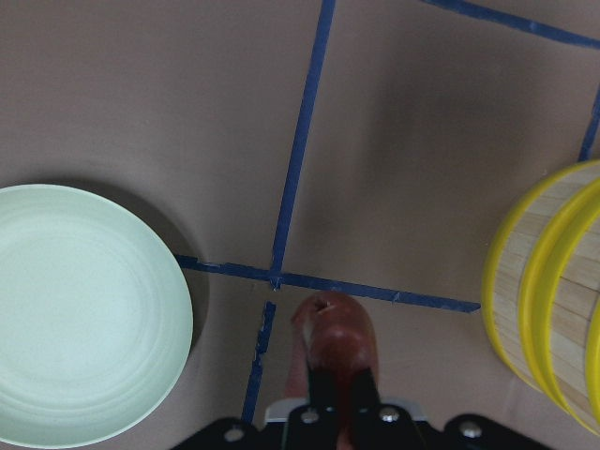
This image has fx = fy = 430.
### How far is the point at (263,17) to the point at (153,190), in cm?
Just about 15.6 cm.

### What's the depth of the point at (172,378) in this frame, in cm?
Maybe 33.6 cm.

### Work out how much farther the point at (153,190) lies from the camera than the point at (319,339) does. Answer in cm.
17.1 cm behind.

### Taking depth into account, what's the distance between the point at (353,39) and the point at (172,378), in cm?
My estimate is 29.8 cm.

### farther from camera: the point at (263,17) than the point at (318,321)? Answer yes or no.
yes

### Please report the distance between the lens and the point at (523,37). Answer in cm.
It's roughly 35.3 cm from the lens.

